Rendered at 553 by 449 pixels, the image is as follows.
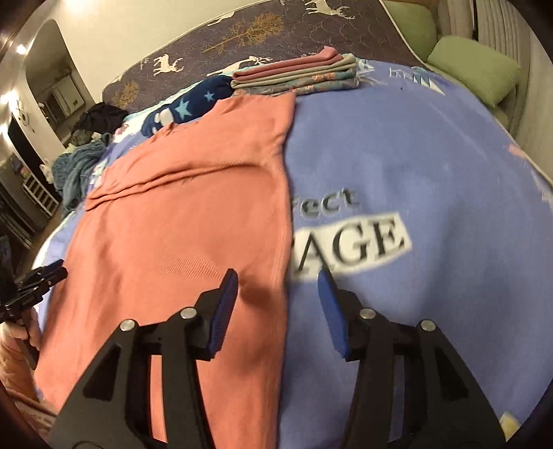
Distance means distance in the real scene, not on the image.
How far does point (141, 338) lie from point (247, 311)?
6.4cm

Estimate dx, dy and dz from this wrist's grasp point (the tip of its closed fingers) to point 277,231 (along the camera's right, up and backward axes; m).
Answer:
(-0.001, 0.029, -0.013)

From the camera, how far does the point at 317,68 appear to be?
0.935 ft

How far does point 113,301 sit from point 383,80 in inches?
20.97

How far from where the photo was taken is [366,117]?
0.714 feet

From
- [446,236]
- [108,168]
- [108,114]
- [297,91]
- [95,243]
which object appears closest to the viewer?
[446,236]

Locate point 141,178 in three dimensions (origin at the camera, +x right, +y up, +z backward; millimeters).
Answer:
(-187, 57, -247)

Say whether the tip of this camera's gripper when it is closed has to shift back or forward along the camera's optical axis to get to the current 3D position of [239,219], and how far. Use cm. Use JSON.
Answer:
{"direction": "forward", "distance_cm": 2.7}

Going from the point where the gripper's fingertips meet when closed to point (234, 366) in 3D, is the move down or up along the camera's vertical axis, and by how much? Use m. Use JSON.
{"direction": "down", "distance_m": 0.045}

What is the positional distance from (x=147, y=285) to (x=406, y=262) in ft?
0.614

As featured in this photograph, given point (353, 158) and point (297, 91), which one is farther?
point (297, 91)

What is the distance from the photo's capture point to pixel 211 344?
6.4 centimetres

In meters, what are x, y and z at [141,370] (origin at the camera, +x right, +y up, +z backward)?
(-0.049, -0.054, -0.050)

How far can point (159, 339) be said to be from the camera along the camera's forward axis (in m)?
0.064

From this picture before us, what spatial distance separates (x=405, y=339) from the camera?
0.062 meters

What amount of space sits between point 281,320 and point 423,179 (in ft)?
0.485

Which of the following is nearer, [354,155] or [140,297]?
[140,297]

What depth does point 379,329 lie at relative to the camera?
65 millimetres

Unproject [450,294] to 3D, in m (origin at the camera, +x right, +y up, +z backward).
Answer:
(0.101, -0.044, -0.087)

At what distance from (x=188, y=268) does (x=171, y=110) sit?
495mm

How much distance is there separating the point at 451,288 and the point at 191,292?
166mm

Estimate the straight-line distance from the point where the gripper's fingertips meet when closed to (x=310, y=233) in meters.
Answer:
0.036

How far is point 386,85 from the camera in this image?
299 millimetres

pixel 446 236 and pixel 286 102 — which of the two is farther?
pixel 286 102

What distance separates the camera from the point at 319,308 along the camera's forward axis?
0.360ft

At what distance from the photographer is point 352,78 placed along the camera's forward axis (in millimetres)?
281

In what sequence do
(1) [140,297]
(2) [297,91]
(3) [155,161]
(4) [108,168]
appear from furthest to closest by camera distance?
(4) [108,168]
(2) [297,91]
(3) [155,161]
(1) [140,297]
